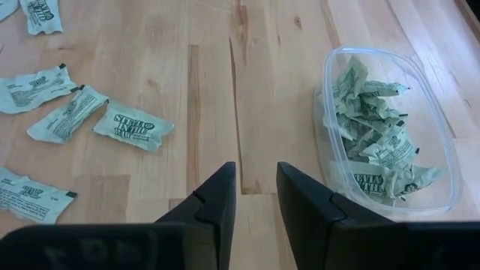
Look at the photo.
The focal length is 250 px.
Viewing this photo upside down, on which side of the pale sachet at (136, 127) does the packet at (27, 90) appear: left or right?
(1) left (2) right
(2) right

Would choosing the pale sachet at (136, 127) be an error if the request was for whichever of the pale sachet at (136, 127) and the packet at (27, 90) is further right in the image?
(1) no (2) yes
(1) no

